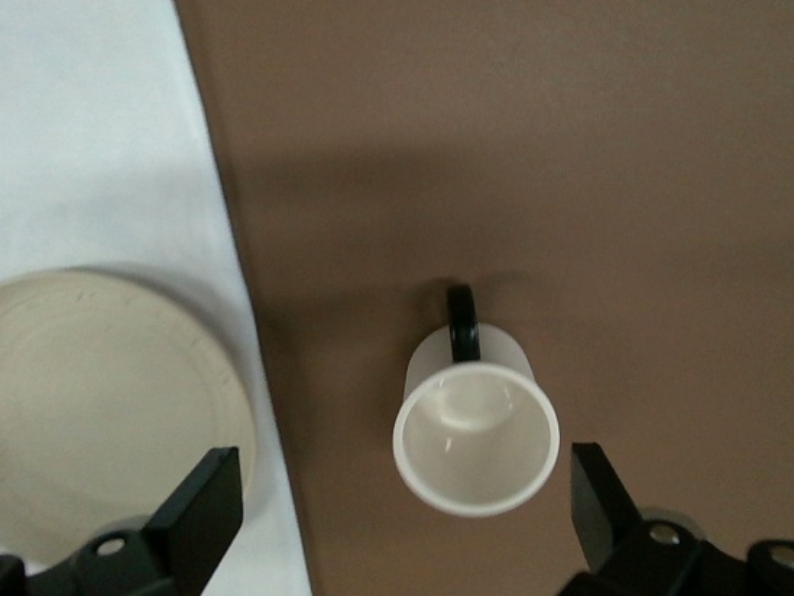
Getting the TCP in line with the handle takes 23 millimetres to the right and 4 millimetres up.
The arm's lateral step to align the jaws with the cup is 37 millimetres to the right.
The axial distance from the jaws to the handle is 189 millimetres.
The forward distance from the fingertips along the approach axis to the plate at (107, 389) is 223 millimetres.
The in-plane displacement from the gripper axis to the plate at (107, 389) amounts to 223 millimetres to the left and 64 millimetres down.
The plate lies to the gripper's left.
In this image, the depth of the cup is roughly 398 millimetres.
